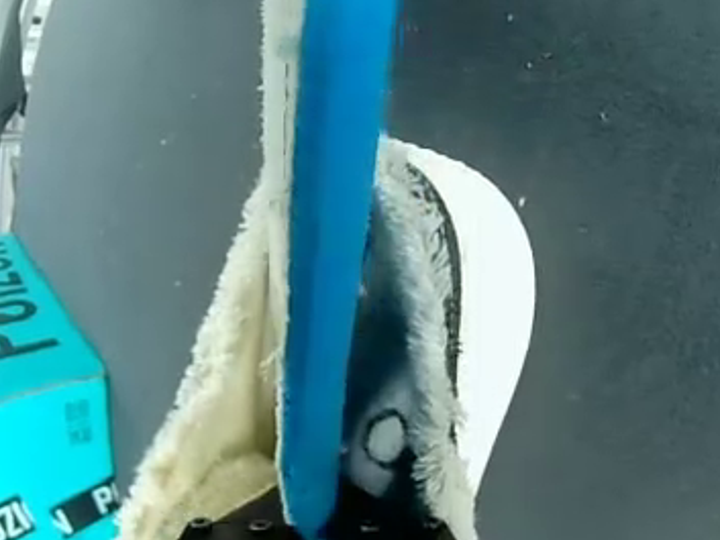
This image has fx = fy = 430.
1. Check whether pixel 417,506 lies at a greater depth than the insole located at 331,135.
yes
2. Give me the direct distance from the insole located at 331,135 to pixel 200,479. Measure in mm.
92 mm
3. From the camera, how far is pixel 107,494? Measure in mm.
325 mm
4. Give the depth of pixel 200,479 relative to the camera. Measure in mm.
97 mm
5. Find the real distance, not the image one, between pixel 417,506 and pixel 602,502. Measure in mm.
70 mm
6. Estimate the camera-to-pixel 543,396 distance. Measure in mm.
119 mm
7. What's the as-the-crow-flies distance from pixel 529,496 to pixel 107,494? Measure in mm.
393 mm
